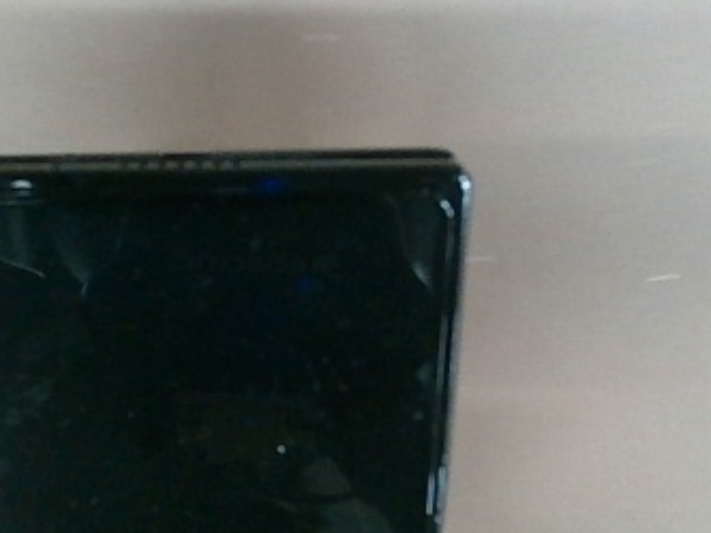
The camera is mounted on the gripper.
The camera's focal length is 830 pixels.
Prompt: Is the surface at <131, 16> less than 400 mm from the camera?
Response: Yes.

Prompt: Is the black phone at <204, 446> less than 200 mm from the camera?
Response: Yes.

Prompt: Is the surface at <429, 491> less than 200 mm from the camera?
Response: Yes.

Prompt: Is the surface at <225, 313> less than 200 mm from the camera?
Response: Yes.

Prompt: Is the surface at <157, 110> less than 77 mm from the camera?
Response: No.

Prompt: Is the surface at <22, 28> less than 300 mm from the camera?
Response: Yes.

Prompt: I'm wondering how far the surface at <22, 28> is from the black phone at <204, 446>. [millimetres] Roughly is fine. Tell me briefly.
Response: Straight line: 103 mm.

